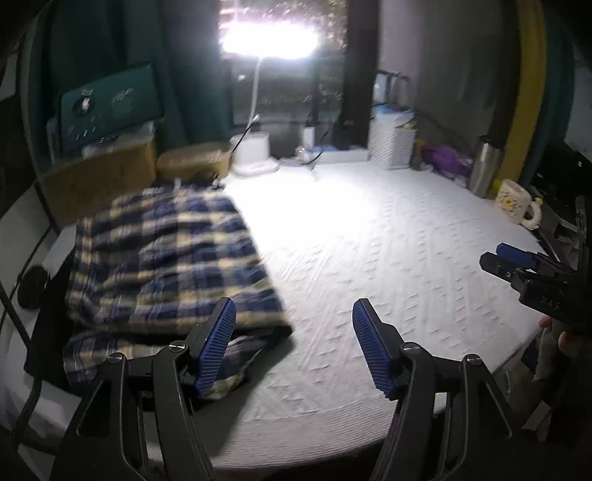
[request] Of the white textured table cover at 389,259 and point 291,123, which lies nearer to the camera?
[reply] The white textured table cover at 389,259.
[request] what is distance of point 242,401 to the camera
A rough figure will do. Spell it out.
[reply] Sixteen centimetres.
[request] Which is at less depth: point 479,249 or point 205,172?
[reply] Point 479,249.
